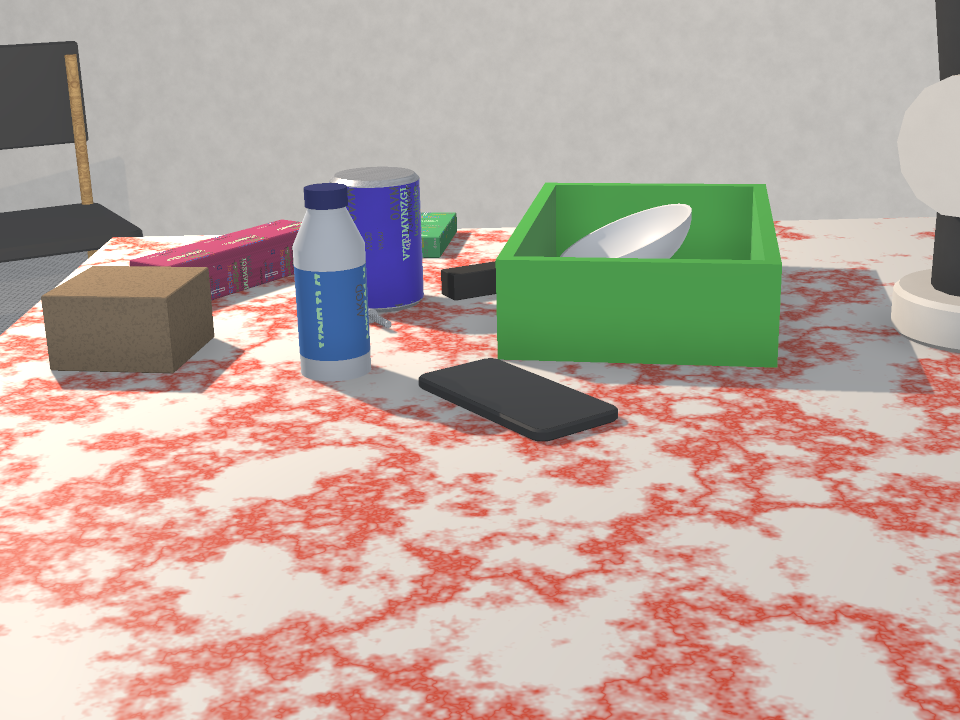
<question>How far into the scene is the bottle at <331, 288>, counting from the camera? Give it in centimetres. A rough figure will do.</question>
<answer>91</answer>
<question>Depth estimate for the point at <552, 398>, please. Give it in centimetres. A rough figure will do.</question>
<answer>86</answer>
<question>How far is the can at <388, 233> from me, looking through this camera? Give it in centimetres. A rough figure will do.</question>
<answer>107</answer>
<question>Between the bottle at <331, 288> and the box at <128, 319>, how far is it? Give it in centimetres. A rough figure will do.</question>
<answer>16</answer>
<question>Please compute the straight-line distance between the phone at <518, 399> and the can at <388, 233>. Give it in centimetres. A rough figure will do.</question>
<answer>27</answer>
